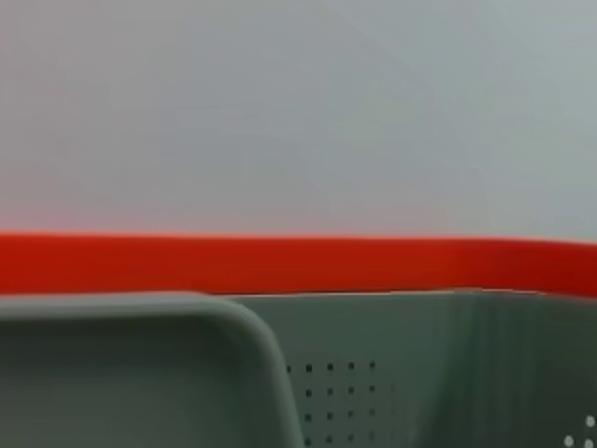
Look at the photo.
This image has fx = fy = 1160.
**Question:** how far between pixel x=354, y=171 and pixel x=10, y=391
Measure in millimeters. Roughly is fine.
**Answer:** 360 mm.

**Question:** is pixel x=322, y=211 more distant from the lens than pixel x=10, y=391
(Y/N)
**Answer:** Y.

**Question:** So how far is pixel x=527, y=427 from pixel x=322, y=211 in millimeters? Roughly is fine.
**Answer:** 130 mm.

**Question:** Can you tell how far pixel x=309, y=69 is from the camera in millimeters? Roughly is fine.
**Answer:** 495 mm.

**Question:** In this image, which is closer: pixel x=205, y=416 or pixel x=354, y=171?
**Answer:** Pixel x=205, y=416.

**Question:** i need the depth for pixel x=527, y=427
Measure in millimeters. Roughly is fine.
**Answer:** 496 mm.

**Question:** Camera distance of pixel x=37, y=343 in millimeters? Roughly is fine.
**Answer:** 159 mm.

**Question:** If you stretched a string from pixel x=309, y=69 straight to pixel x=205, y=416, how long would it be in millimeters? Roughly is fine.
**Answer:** 336 mm.

